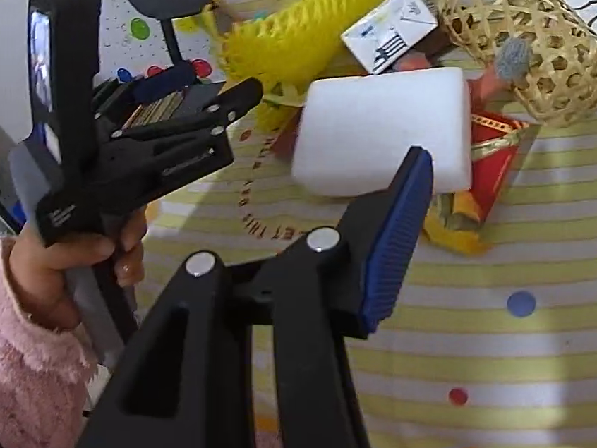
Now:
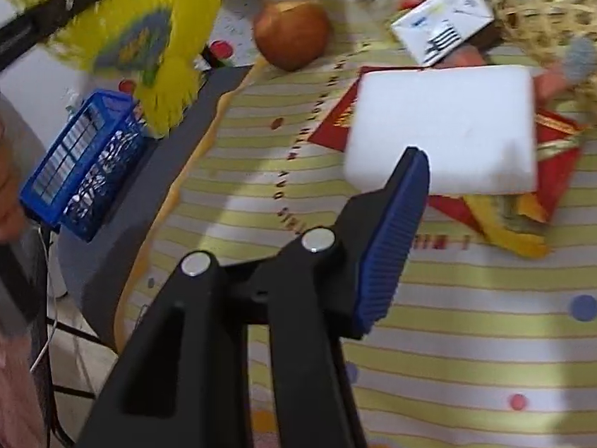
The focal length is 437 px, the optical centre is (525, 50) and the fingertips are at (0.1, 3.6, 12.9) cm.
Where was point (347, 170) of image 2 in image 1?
[296, 175]
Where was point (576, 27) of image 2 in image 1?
[513, 28]
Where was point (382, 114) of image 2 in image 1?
[331, 121]
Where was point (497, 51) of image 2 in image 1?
[447, 56]
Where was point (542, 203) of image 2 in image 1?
[478, 201]
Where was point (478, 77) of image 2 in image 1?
[415, 81]
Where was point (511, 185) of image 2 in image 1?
[448, 184]
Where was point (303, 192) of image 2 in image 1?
[264, 198]
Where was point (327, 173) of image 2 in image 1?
[286, 179]
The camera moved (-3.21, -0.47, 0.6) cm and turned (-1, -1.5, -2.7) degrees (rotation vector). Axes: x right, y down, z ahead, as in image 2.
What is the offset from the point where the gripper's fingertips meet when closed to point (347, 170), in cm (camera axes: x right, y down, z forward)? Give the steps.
Match in image 1: (296, 175)
Lens distortion: too large to triangulate
Depth by eye ≈ 21.1 cm
Right of the camera ≈ -9.4 cm
Down from the camera ≈ 6.3 cm
From the fingertips = (right, down, depth) - fingertips = (-9.4, 6.3, 21.1) - (0.1, 3.6, 12.9) = (-9.5, 2.7, 8.2) cm
Between the fingers? no
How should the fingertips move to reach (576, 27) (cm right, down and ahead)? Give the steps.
Match in image 1: (513, 28)
Lens distortion: small
With the camera's turn undone = (513, 28) rotated by (1, 1.5, 2.7) degrees = (526, 20)
Shift in x = 526 - 576 = -50 px
Pixels from centre = 526 - 525 = 1 px
Depth = (focal length × move right - pixels from centre × move ahead) / shift = (437 × (-3.21) - 1 × 0.6) / (-50) = (-1402.77 - 0.6) / (-50) = -1403.37 / (-50) = 28.1 cm
Right of the camera = (x - centre x) × depth / focal length = (576 - 525) × 28.1 / 437 = 3.3 cm
Down from the camera = (y - centre y) × depth / focal length = (27 - 50) × 28.1 / 437 = -1.5 cm
From the fingertips = (right, down, depth) - fingertips = (3.3, -1.5, 28.1) - (0.1, 3.6, 12.9) = (3.2, -5.1, 15.2) cm
Between the fingers? no
